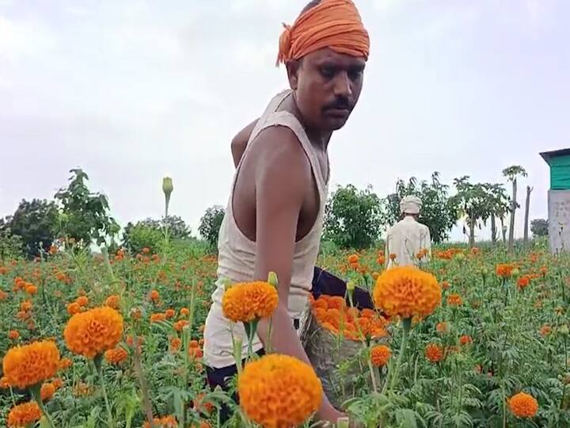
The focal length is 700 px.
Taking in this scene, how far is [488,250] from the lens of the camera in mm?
6934

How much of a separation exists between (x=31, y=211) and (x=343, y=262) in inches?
514

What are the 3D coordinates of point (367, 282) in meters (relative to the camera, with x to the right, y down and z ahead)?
(0.31, 0.25, 2.57)

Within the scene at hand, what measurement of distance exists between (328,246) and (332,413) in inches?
525

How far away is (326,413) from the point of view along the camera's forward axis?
114 cm

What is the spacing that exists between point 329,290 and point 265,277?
489 mm

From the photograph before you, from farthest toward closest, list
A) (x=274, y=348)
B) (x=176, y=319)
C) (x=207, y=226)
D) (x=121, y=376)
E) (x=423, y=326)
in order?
(x=207, y=226), (x=176, y=319), (x=423, y=326), (x=121, y=376), (x=274, y=348)

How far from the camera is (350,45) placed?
1.52 metres

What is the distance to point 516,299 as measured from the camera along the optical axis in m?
2.13

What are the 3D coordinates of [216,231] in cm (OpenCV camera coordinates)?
(-137, 36, 1395)

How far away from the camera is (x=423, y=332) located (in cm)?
221

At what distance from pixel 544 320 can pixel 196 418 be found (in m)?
1.93

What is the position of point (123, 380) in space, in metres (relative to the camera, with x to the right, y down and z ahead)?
(-0.36, 0.37, 1.55)

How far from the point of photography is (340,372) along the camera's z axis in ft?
4.15

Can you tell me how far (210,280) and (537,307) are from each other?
2497 millimetres

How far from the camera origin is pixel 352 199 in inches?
750

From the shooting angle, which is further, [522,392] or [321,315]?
[522,392]

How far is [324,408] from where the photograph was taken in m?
1.14

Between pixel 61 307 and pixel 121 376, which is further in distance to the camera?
pixel 61 307

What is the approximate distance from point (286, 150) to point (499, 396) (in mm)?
878

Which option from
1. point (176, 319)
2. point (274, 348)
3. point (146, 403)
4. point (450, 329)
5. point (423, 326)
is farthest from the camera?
point (176, 319)

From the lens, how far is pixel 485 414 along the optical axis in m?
1.92

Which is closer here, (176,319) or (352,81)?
(352,81)
